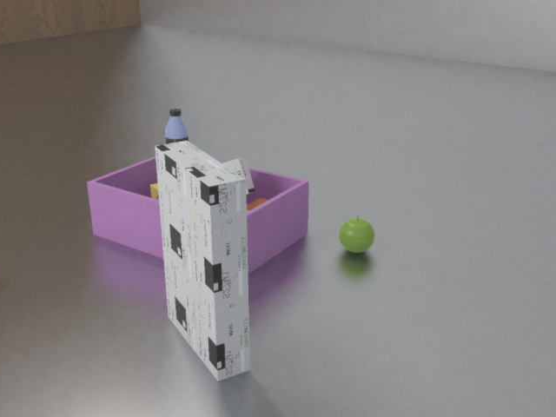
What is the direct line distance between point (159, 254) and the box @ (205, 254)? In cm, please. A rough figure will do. 44cm
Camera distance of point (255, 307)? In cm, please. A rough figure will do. 111cm
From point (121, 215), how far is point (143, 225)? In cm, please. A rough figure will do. 6cm
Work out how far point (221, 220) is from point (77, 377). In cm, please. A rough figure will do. 33cm
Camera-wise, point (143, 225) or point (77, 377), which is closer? Point (77, 377)
